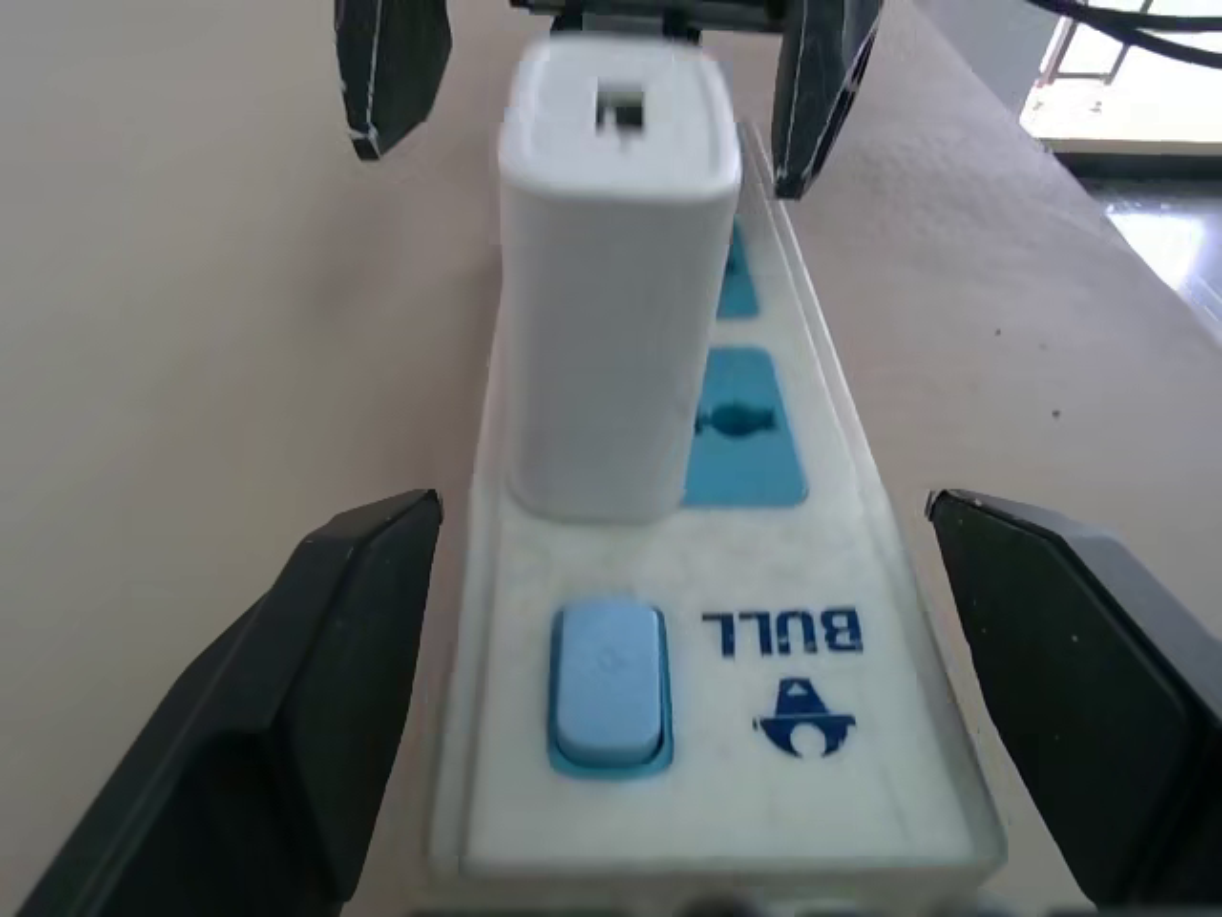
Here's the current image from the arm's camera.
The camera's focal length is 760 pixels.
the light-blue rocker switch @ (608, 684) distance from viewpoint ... 82 mm
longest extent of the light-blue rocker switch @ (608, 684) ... 20 mm
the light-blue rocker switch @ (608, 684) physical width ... 13 mm
